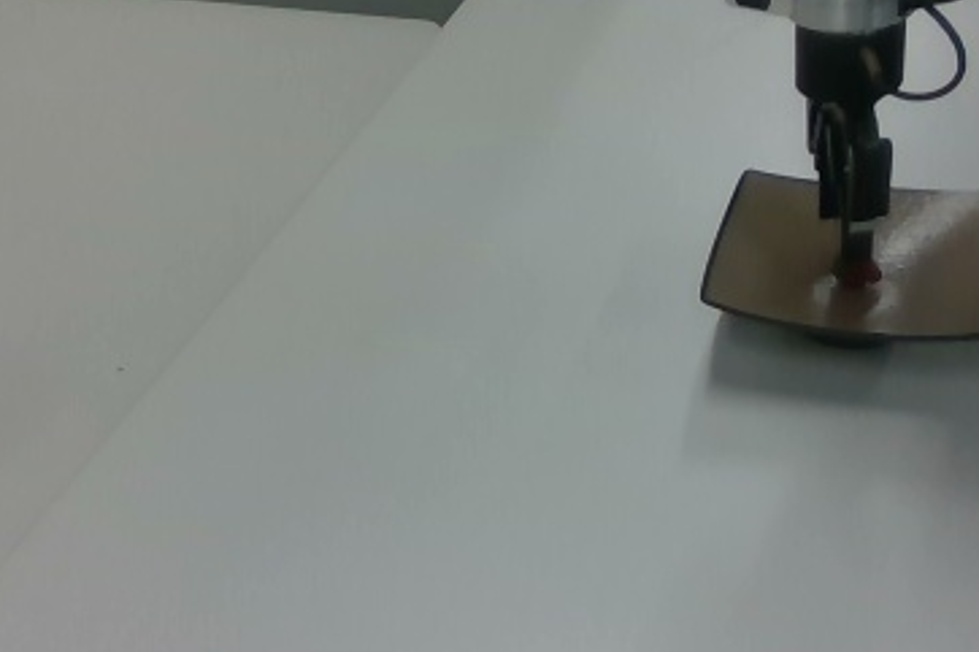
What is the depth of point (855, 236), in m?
1.202
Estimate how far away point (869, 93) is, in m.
1.150
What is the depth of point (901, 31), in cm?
114.3
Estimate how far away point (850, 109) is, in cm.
115.6
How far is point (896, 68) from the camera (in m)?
1.151
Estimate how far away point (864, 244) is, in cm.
120.8
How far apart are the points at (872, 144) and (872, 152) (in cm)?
0.8
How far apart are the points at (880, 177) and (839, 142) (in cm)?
4.9
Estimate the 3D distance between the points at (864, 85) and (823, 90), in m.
0.028
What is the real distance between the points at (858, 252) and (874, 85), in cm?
12.8
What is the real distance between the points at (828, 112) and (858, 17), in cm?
10.4
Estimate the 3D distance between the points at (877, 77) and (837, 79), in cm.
2.8
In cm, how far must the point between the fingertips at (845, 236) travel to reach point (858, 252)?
4.4
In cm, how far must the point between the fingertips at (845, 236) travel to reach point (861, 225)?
4.8
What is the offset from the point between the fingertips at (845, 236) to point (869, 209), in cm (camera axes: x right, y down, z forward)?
-0.3, -1.2, -7.9
